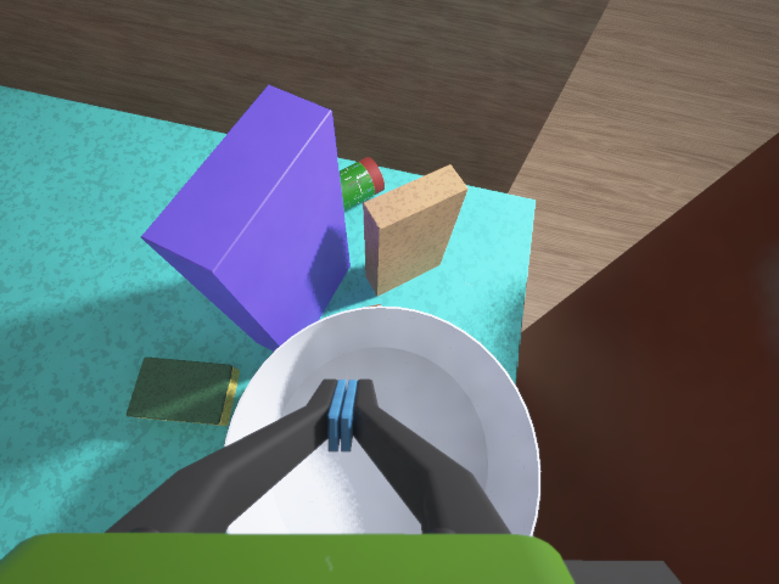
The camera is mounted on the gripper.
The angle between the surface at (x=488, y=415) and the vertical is 5°.
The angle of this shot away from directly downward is 22°.
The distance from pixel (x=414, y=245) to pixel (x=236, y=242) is 201 millimetres.
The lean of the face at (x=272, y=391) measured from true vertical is 3°.
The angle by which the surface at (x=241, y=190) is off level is 0°.
